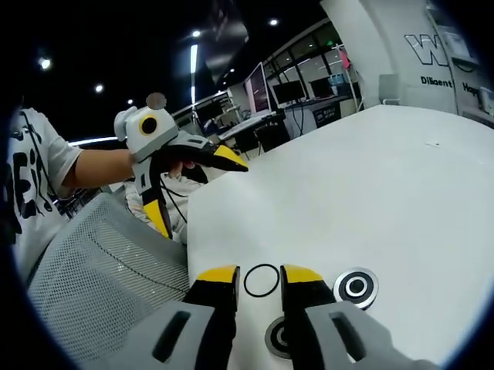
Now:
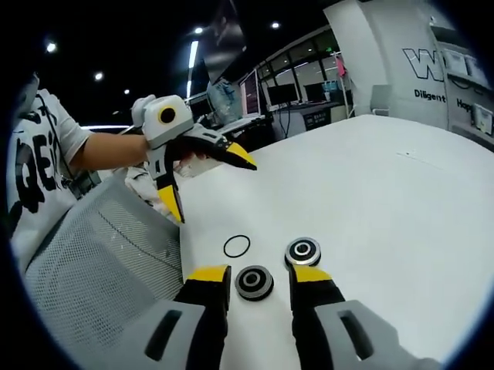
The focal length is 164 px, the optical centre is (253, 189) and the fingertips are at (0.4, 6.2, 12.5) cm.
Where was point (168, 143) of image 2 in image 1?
[153, 155]
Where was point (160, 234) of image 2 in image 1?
[161, 256]
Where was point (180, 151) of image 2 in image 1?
[167, 162]
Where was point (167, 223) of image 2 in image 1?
[169, 242]
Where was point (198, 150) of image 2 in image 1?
[186, 158]
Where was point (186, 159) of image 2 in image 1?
[174, 170]
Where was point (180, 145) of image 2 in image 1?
[165, 155]
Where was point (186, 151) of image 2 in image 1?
[173, 161]
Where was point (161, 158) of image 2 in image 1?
[147, 171]
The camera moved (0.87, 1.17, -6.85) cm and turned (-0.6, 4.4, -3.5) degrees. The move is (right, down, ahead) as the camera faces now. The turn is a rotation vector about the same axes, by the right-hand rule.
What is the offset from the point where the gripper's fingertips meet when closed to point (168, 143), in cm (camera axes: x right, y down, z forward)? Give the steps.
Same point in image 1: (153, 155)
Lens distortion: significant, but it mostly cancels in the depth
With the camera's turn undone = (153, 155) rotated by (0.6, -4.4, 3.5) degrees = (137, 145)
Disparity in x = 137 - 168 = -31 px
Pixels from centre = 137 - 253 = -116 px
Depth = (focal length * move right - pixels from centre * move ahead) / disparity = (164 * 0.87 - (-116) * (-6.85)) / (-31) = (142.68 - 794.6) / (-31) = -651.92 / (-31) = 21.0 cm
Right of the camera ~ -12.4 cm
Down from the camera ~ -6.7 cm
From the fingertips = (right, down, depth) - fingertips = (-12.4, -6.7, 21.0) - (0.4, 6.2, 12.5) = (-12.8, -12.9, 8.5) cm
Between the fingers? no
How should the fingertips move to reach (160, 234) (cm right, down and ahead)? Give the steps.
Same point in image 1: (161, 256)
Lens distortion: too large to triangulate
Depth ~ 27.7 cm
Right of the camera ~ -18.2 cm
Down from the camera ~ 8.9 cm
From the fingertips = (right, down, depth) - fingertips = (-18.2, 8.9, 27.7) - (0.4, 6.2, 12.5) = (-18.6, 2.7, 15.2) cm
Between the fingers? no
